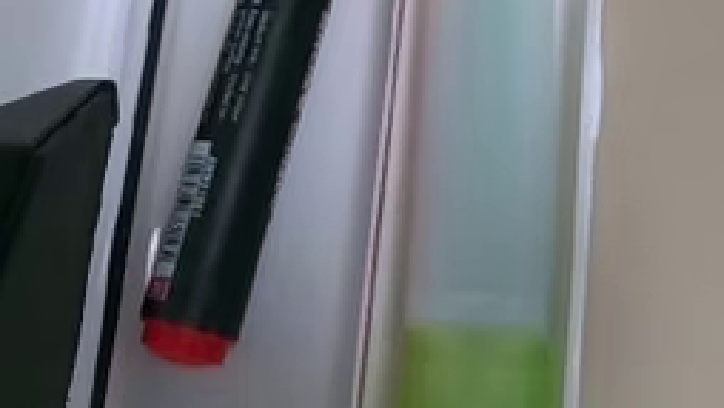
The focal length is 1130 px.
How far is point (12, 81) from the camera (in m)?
0.193
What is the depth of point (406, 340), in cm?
20.2
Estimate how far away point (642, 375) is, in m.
0.201
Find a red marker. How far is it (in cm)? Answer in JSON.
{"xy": [260, 92], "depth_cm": 20.8}
